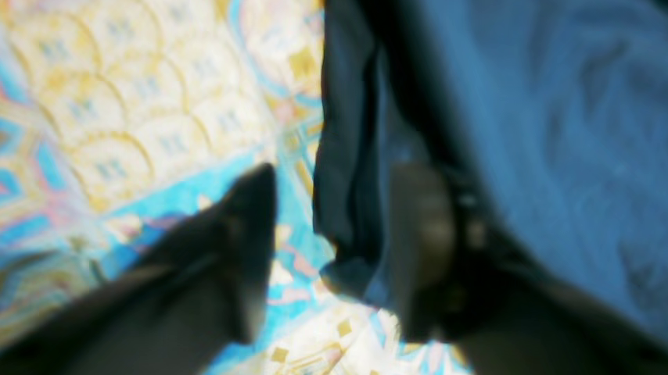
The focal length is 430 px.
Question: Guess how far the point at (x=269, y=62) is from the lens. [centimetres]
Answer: 21.9

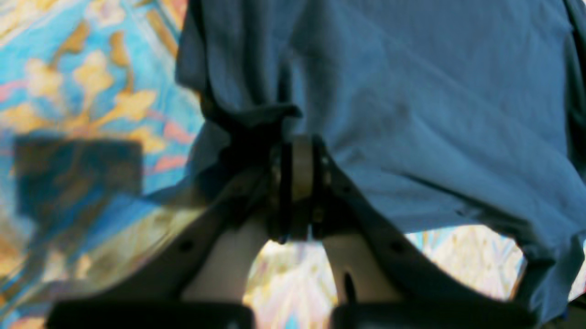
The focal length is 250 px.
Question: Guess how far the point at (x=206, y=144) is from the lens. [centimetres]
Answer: 12.7

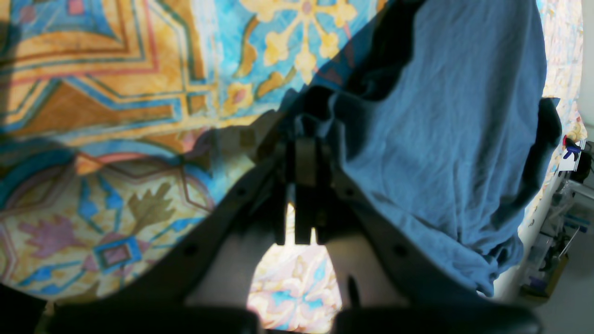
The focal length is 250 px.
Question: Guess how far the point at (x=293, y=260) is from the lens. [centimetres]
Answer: 15.8

